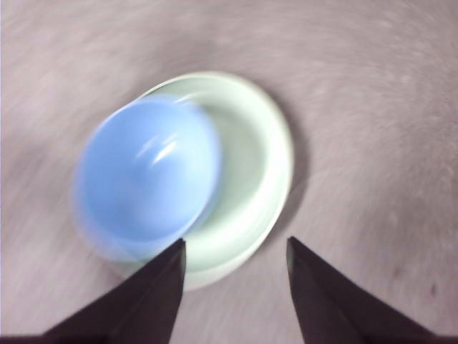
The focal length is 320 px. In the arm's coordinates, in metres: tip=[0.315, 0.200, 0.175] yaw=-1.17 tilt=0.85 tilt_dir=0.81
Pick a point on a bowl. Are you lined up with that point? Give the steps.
Bowl: at (146, 176)
Where the gripper would land if it went straight down: (311, 277)
Offset right in the image ≈ -0.147 m
Offset up in the image ≈ 0.094 m
Image right, in the arm's axes = (cos(yaw), sin(yaw)) = (cos(-1.17), sin(-1.17)) = (0.390, -0.921)
Image up, in the arm's axes = (-sin(yaw), cos(yaw)) = (0.921, 0.390)
Move = offset right × image right + offset up × image up = -0.147 × (0.390, -0.921) + 0.094 × (0.921, 0.390) = (0.029, 0.172) m
Goal = tip + move = (0.315, 0.200) + (0.029, 0.172) = (0.344, 0.372) m
Length of the move = √(0.029² + 0.172²) = 0.174 m
Lined up (within 0.02 m)? 0.174 ≥ 0.02, so no
